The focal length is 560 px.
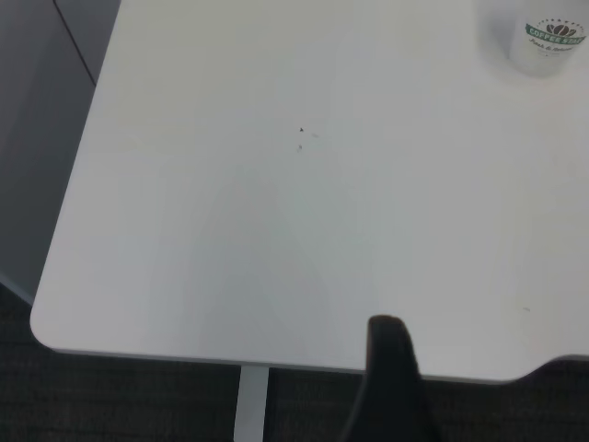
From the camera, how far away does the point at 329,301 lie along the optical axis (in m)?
0.480

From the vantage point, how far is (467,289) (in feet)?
1.592

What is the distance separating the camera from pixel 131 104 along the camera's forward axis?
575 mm

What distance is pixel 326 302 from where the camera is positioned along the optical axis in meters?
0.480

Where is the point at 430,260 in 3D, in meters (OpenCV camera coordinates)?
(0.114, 0.029, 0.498)

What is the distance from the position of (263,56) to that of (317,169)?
0.152 meters

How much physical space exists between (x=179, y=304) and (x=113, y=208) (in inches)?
4.54

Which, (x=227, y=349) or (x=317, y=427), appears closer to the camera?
(x=227, y=349)

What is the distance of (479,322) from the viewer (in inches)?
18.58

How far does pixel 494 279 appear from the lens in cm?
49.0

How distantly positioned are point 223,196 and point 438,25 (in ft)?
1.019

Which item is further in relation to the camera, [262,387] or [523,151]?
[262,387]

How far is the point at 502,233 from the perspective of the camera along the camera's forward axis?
510mm

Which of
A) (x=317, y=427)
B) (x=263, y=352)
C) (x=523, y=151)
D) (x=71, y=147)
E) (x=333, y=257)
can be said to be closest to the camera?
(x=263, y=352)

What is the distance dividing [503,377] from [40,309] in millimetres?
384

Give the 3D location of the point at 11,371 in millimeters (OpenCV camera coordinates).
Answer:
(-638, 318, 1256)

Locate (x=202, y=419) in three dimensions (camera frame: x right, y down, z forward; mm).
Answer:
(-210, 409, 1208)

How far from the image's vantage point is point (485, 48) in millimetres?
608

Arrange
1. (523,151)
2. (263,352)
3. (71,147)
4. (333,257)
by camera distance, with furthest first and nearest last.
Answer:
1. (71,147)
2. (523,151)
3. (333,257)
4. (263,352)

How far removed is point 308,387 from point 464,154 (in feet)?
2.632

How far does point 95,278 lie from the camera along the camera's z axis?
49.0 cm

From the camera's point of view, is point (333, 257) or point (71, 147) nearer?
point (333, 257)

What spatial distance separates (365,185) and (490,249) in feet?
0.411
